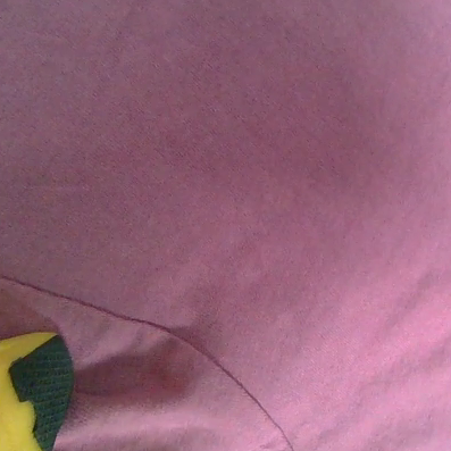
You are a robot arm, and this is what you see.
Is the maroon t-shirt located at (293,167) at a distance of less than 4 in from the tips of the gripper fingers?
yes
